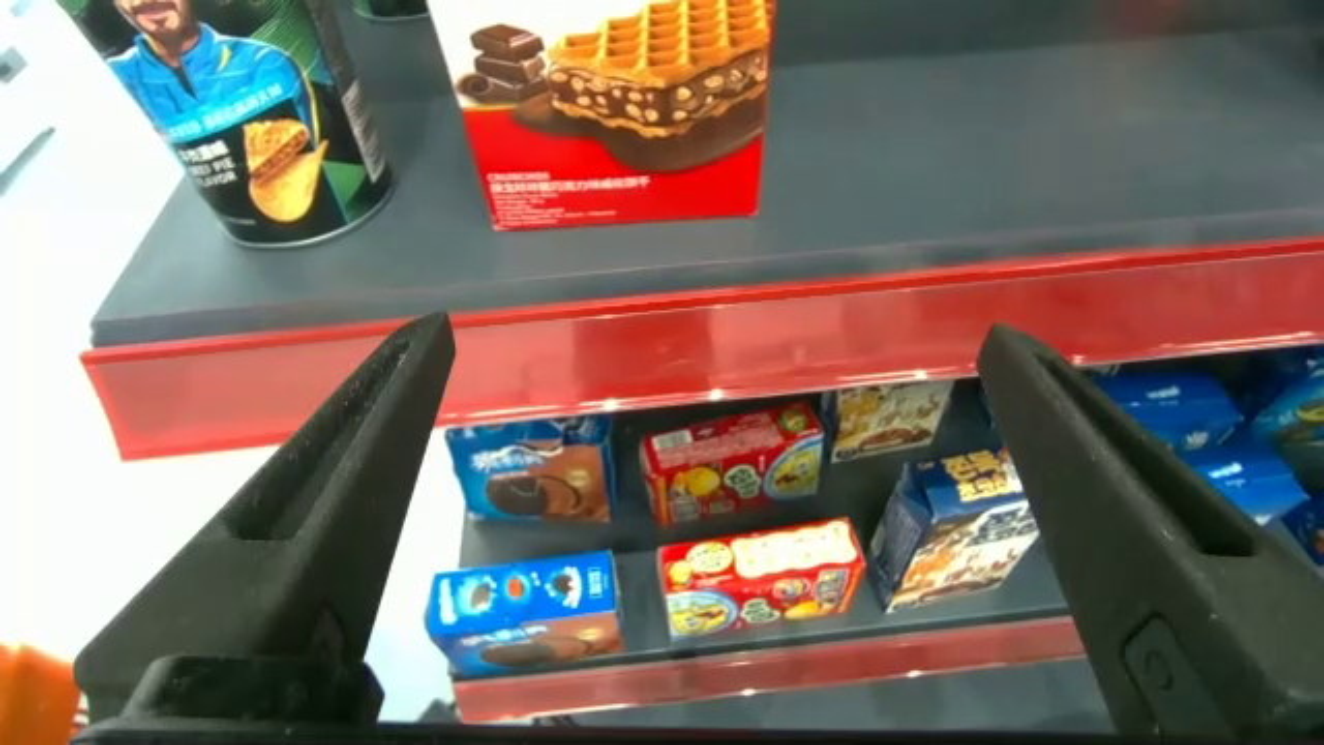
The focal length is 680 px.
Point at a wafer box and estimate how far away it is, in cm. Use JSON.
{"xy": [613, 104], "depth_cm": 20.6}
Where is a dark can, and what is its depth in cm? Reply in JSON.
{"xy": [259, 125], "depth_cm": 20.7}
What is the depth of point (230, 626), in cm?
7.0
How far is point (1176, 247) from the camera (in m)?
0.233
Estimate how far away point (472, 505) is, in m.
0.595
